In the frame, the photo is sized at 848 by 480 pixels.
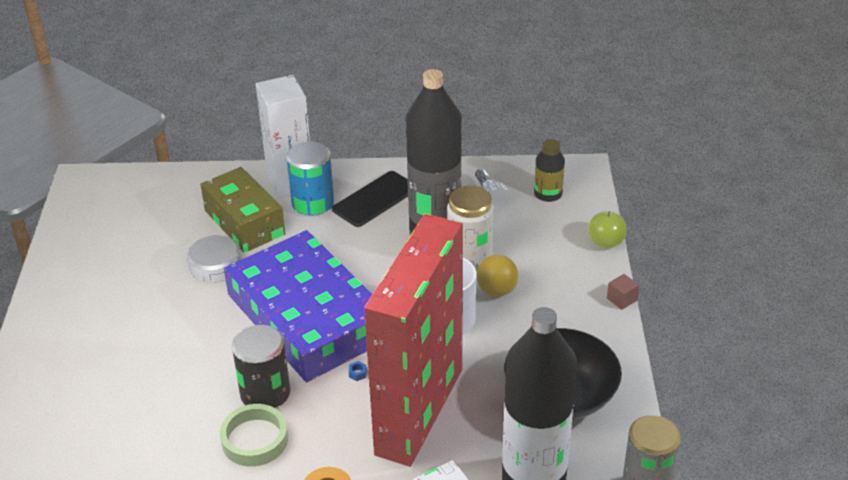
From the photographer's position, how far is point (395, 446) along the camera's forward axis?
1.700 metres

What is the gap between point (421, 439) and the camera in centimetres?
173.3

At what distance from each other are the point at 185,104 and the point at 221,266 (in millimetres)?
1653

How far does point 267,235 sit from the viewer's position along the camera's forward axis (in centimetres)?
207.1

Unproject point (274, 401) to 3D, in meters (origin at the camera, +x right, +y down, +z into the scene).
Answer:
(-0.215, 0.232, 1.787)

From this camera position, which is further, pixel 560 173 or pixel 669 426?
pixel 560 173

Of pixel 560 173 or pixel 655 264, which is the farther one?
pixel 655 264

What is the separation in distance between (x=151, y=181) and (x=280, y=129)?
0.289 m

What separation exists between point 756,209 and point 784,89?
568 millimetres

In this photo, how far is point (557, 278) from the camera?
2.003m

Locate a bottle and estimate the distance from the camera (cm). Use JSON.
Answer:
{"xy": [538, 402], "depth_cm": 153.3}

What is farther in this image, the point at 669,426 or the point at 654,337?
the point at 654,337

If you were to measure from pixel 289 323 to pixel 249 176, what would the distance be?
36.8 centimetres

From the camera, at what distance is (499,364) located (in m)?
1.862

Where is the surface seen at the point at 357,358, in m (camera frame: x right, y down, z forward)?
(-0.100, 0.179, 1.876)

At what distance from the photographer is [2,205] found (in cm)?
247.9

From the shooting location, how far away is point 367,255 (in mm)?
2053

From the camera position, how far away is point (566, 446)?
1.618 metres
